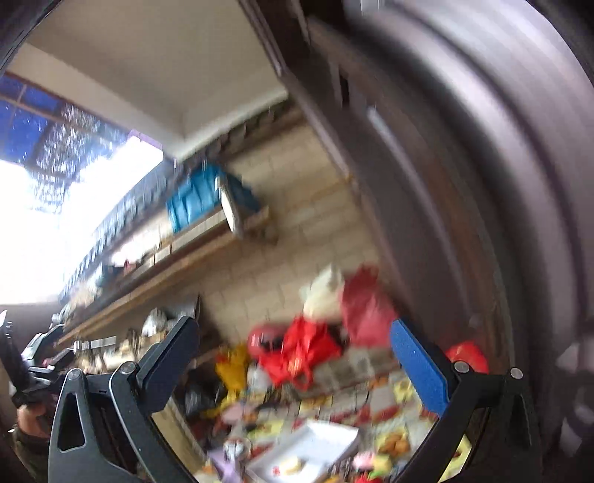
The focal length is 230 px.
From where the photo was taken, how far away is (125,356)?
96.7cm

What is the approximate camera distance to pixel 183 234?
103.9cm

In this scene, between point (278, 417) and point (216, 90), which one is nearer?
point (278, 417)

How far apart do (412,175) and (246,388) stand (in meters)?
1.401

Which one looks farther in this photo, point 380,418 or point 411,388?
point 411,388

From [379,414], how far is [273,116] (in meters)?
1.735

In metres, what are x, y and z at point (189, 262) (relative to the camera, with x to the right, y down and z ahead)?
(-0.538, 0.062, 1.075)

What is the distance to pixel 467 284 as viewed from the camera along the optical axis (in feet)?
2.186

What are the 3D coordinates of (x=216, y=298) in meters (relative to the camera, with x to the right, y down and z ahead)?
(-0.540, 0.331, 1.483)

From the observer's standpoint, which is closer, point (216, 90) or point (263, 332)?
point (263, 332)

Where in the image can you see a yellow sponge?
[291,463]

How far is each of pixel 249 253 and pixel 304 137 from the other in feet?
2.876

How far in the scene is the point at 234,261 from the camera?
4.831 feet

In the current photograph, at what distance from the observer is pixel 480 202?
0.335 metres

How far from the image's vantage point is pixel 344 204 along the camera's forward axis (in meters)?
1.339

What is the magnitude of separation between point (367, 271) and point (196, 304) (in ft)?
3.670

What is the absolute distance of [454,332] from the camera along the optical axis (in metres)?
0.794

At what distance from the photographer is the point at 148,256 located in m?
1.096

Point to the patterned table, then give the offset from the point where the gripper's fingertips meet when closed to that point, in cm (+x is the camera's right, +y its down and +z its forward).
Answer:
(394, 405), offset (33.4, 48.7, 45.9)
